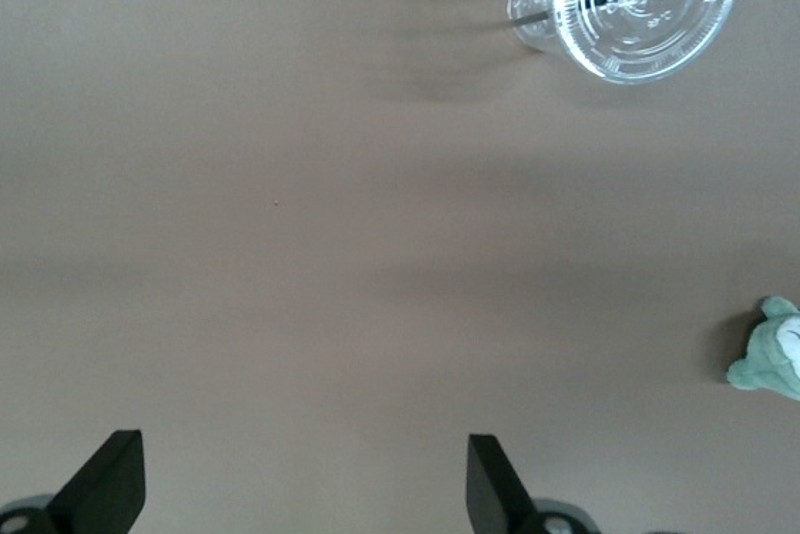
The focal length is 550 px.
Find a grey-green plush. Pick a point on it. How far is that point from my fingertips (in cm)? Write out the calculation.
Where the fingertips would meet: pixel (311, 447), depth: about 16.4 cm
Grey-green plush: pixel (772, 352), depth: about 47.7 cm
Forward = object depth - fingertip depth = 47.7 - 16.4 = 31.3 cm
Right of the fingertips: about 38.2 cm
Down from the fingertips: about 3.2 cm
Straight-line distance = sqrt(forward^2 + right^2 + down^2) = sqrt(31.3^2 + 38.2^2 + 3.2^2) = 49.5 cm
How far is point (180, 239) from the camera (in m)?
0.47
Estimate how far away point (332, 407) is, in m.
0.53
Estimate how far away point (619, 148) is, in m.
0.46
